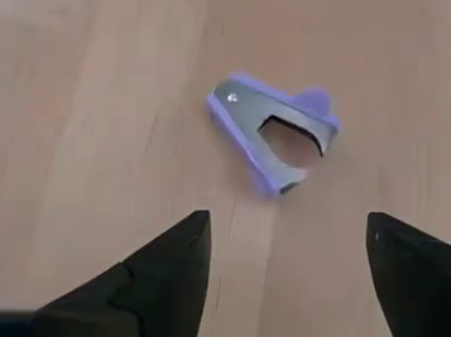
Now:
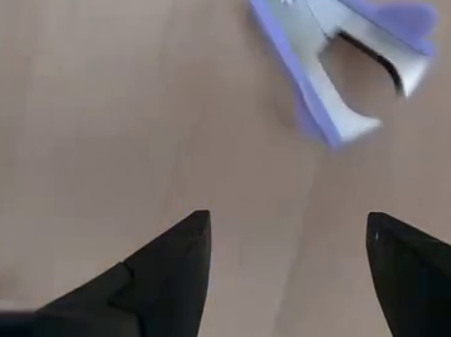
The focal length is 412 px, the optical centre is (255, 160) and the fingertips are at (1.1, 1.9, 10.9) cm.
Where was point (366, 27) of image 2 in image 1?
[290, 111]
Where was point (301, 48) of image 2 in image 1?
[246, 128]
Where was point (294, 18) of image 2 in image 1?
[240, 110]
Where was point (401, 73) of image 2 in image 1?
[319, 138]
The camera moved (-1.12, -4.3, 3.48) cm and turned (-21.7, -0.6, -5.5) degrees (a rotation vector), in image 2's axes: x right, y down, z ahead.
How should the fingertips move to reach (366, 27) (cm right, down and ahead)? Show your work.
Match in image 1: (290, 111)
Lens distortion: small
With the camera's turn undone = (290, 111) rotated by (21.7, 0.6, 5.5) degrees = (312, -59)
Disparity in y = -59 - 27 = -86 px
Pixels from centre = -59 - 160 = -219 px
Depth = (focal length × move down - pixels from centre × move ahead) / disparity = (412 × (-4.3) - (-219) × 3.48) / (-86) = (-1771.6 - (-762.12)) / (-86) = -1009.48 / (-86) = 11.7 cm
Right of the camera = (x - centre x) × depth / focal length = (366 - 255) × 11.7 / 412 = 3.2 cm
Down from the camera = (y - centre y) × depth / focal length = (27 - 160) × 11.7 / 412 = -3.8 cm
Offset = (right, down, depth) - fingertips = (3.2, -3.8, 11.7) - (1.1, 1.9, 10.9) = (2.1, -5.7, 0.8) cm
Between the fingers? no
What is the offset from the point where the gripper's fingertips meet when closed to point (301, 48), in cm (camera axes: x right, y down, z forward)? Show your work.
Match in image 1: (246, 128)
Lens distortion: small
With the camera's turn undone = (246, 128) rotated by (21.7, 0.6, 5.5) degrees = (261, -43)
Disparity in y = -43 - 48 = -91 px
Pixels from centre = -43 - 160 = -203 px
Depth = (focal length × move down - pixels from centre × move ahead) / disparity = (412 × (-4.3) - (-203) × 3.48) / (-91) = (-1771.6 - (-706.44)) / (-91) = -1065.16 / (-91) = 11.7 cm
Right of the camera = (x - centre x) × depth / focal length = (301 - 255) × 11.7 / 412 = 1.3 cm
Down from the camera = (y - centre y) × depth / focal length = (48 - 160) × 11.7 / 412 = -3.2 cm
Offset = (right, down, depth) - fingertips = (1.3, -3.2, 11.7) - (1.1, 1.9, 10.9) = (0.2, -5.1, 0.8) cm
Between the fingers? no
